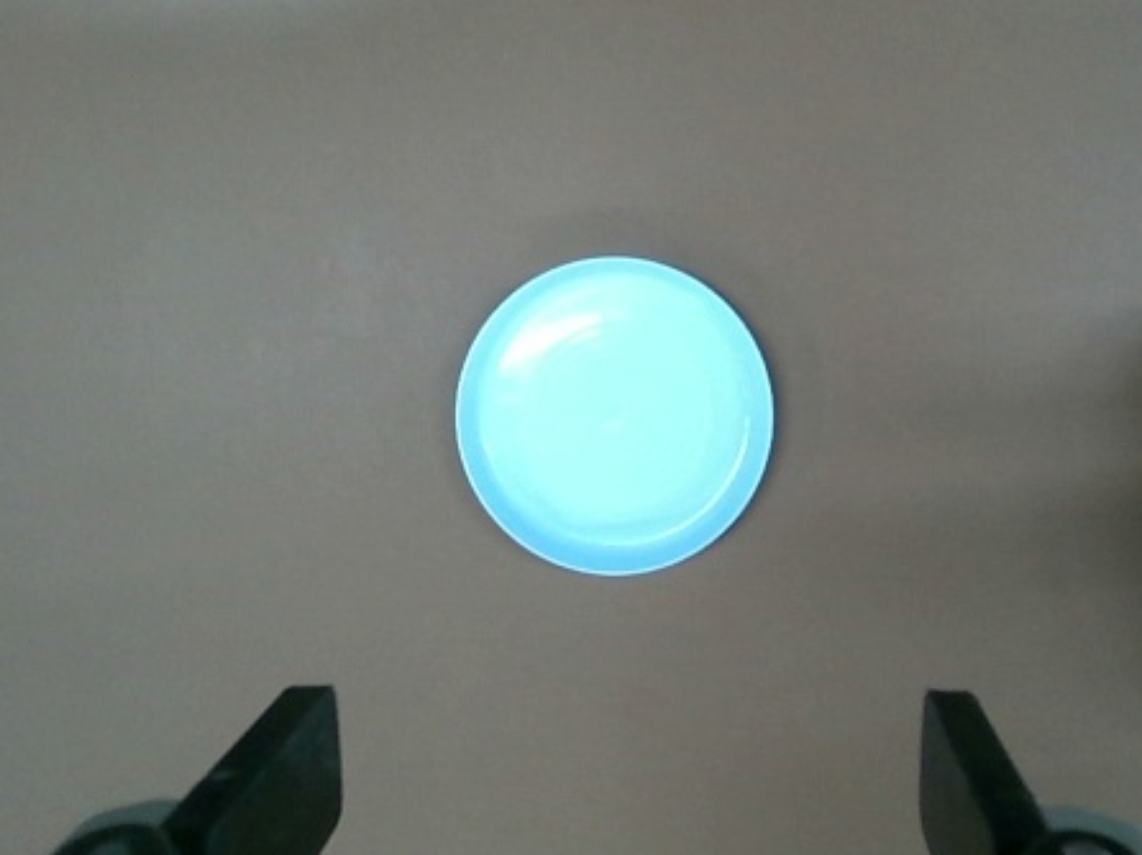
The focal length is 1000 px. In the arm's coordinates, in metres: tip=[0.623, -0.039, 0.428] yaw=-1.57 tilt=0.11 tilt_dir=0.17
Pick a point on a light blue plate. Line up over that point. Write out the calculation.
Light blue plate: at (615, 415)
Going straight down, the gripper lands at: (690, 490)
Gap right in the picture ≈ -0.043 m
Gap up in the picture ≈ 0.045 m
Picture right, in the arm's axes = (cos(yaw), sin(yaw)) = (cos(-1.57), sin(-1.57)) = (0.001, -1.000)
Picture up, in the arm's axes = (-sin(yaw), cos(yaw)) = (1.000, 0.001)
Move = gap right × picture right + gap up × picture up = -0.043 × (0.001, -1.000) + 0.045 × (1.000, 0.001) = (0.045, 0.043) m
Target = tip + move = (0.623, -0.039) + (0.045, 0.043) = (0.668, 0.004) m
Length of the move = √(0.045² + 0.043²) = 0.062 m
Lined up before moving (within 0.02 m)? 0.062 ≥ 0.02, so no
